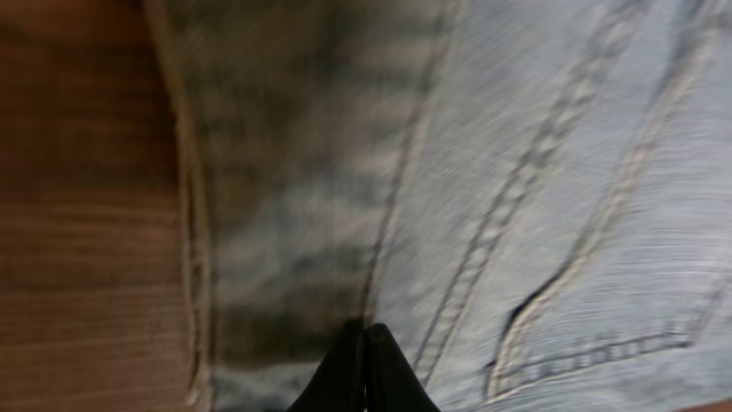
In three-dimensional space, how far apart are the spot at pixel (x=191, y=385) and the spot at pixel (x=238, y=163)? Measure in cm.
8.3 cm
depth of the spot at pixel (x=422, y=137)
Measure in cm.
11.0 cm
Give me the depth of the spot at pixel (x=462, y=165). Measure in cm.
11.6 cm
How much distance separates the camera from the spot at pixel (x=191, y=385)? Measure in cm.
12.8 cm
Find the distance between the spot at pixel (x=238, y=163) and the camera. Measure in cm.
10.3 cm
Give me the depth of the spot at pixel (x=711, y=31). Measure in cm.
11.8 cm
How far back from the lens is the spot at pixel (x=167, y=393)? Measure in cm.
12.8 cm
